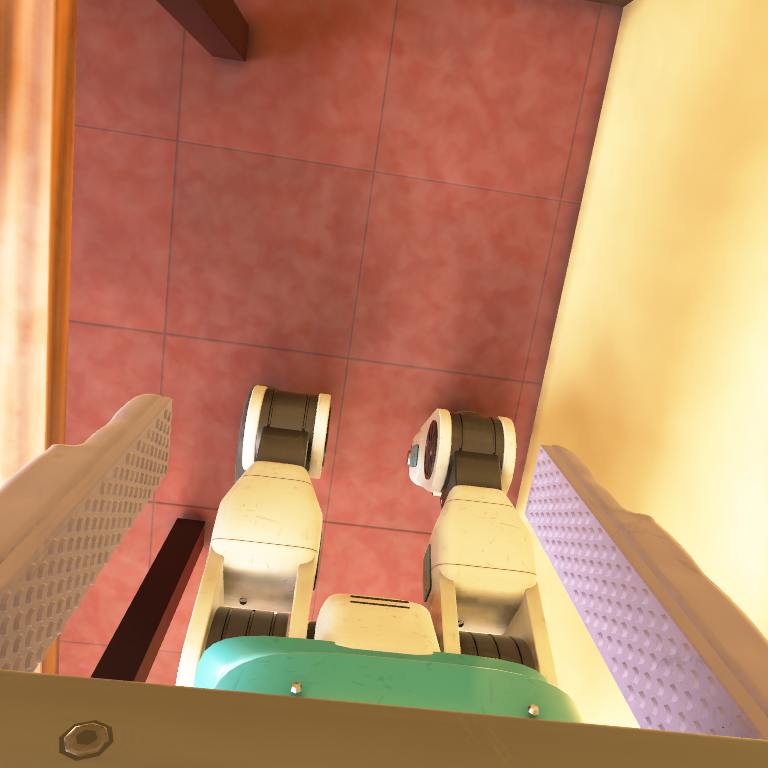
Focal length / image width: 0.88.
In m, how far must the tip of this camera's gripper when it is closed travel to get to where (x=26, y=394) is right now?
0.43

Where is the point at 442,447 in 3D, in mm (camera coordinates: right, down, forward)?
(79, 85, 918)

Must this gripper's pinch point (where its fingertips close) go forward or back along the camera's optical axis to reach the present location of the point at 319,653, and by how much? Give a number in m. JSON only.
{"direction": "forward", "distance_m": 0.265}

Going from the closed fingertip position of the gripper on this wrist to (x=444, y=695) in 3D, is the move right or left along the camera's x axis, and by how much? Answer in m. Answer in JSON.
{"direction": "right", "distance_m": 0.049}

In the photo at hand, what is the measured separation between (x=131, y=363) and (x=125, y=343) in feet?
0.14

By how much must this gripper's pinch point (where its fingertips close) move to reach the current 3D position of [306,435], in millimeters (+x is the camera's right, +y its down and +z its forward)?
(-93, 46, 694)

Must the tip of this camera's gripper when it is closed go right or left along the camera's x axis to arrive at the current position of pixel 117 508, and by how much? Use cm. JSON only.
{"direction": "left", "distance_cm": 5.2}

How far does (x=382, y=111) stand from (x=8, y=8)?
0.85 meters

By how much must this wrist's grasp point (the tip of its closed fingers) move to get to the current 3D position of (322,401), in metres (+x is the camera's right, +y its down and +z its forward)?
(-0.075, 0.001, 0.724)

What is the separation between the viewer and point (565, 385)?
1257 mm

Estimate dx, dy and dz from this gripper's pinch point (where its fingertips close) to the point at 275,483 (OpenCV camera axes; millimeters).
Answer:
(-123, 98, 619)

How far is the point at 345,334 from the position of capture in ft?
4.43

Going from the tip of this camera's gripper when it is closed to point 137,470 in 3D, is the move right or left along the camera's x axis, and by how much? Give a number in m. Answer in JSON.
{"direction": "left", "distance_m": 0.053}

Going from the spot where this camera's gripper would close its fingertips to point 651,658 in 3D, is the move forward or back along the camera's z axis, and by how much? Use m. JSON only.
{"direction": "back", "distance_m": 0.081}

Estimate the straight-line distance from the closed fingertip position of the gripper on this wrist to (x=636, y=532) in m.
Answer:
0.09

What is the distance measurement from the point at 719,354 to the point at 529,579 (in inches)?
13.14

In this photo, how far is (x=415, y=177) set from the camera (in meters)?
1.28

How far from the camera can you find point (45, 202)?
50.1 cm

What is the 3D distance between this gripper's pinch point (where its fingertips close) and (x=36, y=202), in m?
0.41

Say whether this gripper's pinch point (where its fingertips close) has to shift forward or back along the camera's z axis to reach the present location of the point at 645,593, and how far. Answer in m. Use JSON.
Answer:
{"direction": "back", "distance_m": 0.075}
